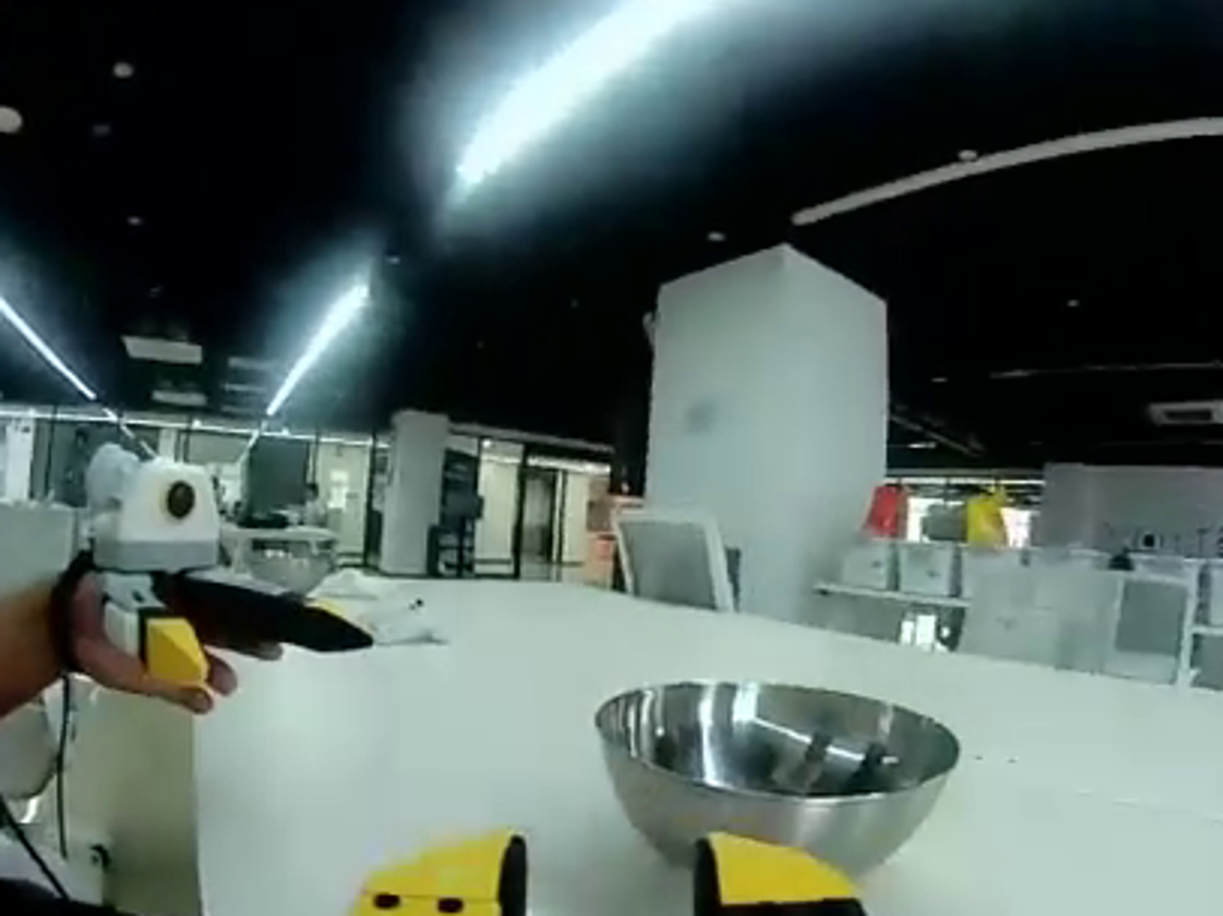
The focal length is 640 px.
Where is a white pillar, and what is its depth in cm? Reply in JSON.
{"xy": [773, 346], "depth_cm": 324.8}
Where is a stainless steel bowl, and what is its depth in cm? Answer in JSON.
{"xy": [827, 773], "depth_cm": 34.5}
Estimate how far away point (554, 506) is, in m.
6.20
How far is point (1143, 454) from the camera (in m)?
5.40
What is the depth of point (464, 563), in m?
6.41
